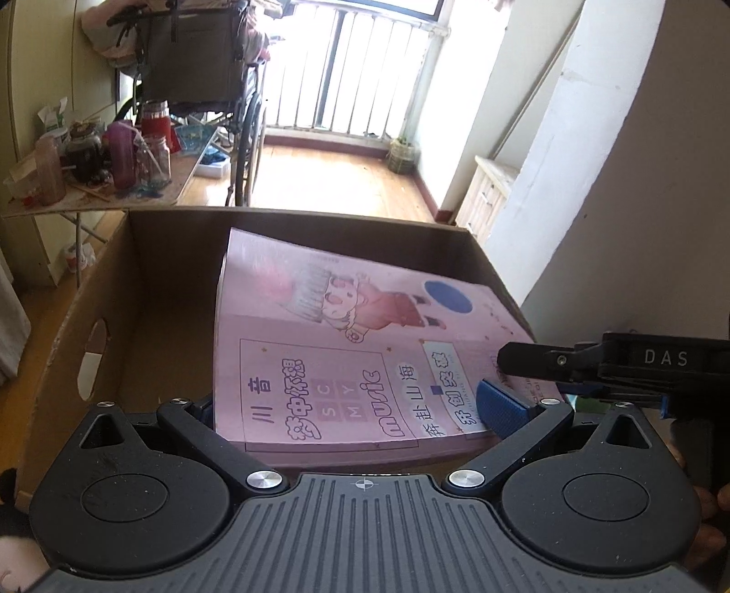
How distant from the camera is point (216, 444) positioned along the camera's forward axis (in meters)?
0.07

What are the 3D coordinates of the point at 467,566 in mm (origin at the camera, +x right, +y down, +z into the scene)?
(14, 40, 39)

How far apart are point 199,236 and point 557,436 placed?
31.2 centimetres

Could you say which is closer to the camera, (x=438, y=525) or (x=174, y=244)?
(x=438, y=525)

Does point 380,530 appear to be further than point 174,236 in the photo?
No

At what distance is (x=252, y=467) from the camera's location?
6.5 cm

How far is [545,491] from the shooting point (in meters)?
0.05

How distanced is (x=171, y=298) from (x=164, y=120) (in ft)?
1.68

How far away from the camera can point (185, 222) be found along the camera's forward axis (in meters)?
0.27

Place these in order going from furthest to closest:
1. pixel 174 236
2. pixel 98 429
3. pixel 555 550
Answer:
pixel 174 236, pixel 98 429, pixel 555 550

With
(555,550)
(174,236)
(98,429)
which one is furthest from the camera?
(174,236)

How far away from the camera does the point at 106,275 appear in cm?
21.8

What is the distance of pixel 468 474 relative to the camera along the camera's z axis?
6.4 centimetres

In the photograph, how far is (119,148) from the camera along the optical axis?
0.52m

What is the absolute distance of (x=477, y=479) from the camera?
2.41 inches

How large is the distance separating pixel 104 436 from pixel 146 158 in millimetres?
712

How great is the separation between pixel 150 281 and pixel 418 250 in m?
0.28

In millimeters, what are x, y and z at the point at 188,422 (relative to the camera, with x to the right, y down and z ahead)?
(-48, 32, 77)

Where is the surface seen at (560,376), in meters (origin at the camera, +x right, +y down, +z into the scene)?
(0.102, 0.041, 0.163)

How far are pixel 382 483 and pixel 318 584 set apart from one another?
0.03 metres

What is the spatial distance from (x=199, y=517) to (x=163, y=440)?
4.3cm

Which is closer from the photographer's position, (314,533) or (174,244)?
(314,533)

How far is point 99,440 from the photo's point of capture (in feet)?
0.21
